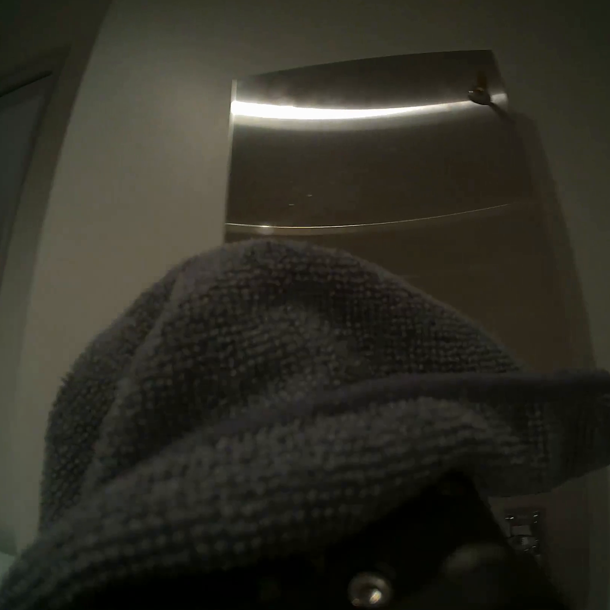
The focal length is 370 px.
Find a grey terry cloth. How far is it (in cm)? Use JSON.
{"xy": [280, 391], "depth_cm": 6.8}
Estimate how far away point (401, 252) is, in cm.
32.7
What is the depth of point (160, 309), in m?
0.074
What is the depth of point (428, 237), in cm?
32.7
